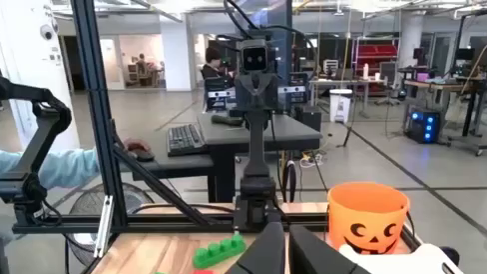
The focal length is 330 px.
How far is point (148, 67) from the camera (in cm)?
532.3
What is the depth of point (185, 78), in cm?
523.7
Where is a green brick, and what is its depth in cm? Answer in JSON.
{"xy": [212, 255], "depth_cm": 71.2}
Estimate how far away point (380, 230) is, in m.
0.67
